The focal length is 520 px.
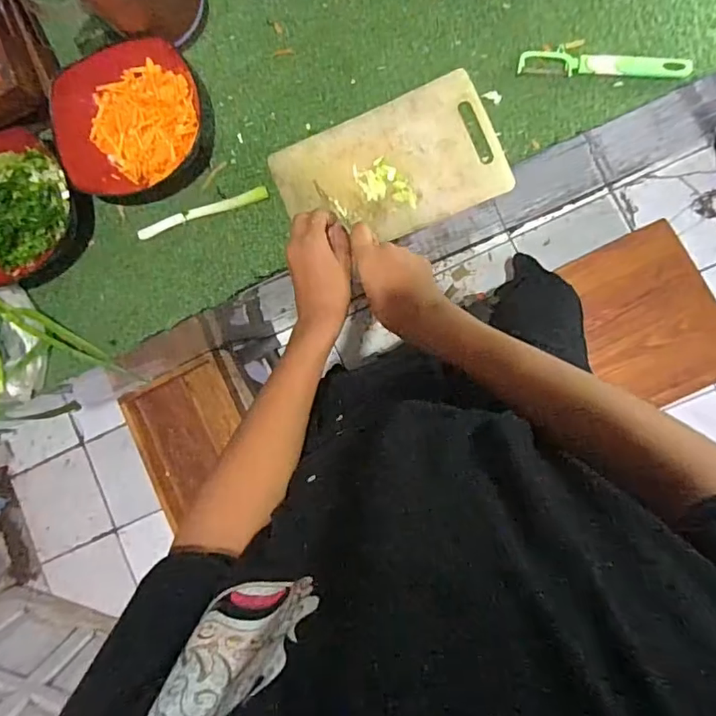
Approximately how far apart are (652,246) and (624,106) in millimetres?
829

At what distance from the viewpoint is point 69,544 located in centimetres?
184.8

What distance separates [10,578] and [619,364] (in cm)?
203.2

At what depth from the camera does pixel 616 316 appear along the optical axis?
1343 millimetres

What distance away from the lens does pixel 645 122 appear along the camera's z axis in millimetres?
1443

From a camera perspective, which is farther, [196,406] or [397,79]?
[196,406]

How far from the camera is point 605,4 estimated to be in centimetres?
55.2

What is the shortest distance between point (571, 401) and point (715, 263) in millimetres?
1466

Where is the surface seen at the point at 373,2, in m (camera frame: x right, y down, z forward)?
(0.018, -0.420, 0.576)

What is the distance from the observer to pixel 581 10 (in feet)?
1.82

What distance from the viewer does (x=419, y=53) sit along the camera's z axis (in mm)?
576

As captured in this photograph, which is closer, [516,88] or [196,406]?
[516,88]

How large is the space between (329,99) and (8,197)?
410 mm

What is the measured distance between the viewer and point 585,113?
0.56 metres

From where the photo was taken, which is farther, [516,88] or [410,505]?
[516,88]

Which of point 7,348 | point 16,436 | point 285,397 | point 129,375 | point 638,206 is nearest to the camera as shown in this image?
point 285,397

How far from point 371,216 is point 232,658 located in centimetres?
45.6

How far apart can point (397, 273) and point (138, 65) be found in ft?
1.43

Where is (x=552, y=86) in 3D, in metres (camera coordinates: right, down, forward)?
(0.213, -0.301, 0.562)

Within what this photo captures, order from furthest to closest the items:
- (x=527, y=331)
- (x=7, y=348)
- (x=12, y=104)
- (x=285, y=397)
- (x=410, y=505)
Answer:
(x=527, y=331) > (x=7, y=348) > (x=12, y=104) > (x=285, y=397) > (x=410, y=505)

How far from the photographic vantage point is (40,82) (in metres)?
0.57

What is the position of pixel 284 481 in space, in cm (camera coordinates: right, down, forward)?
(-6.1, 9.6, 43.4)

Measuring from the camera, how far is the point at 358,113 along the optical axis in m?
0.58
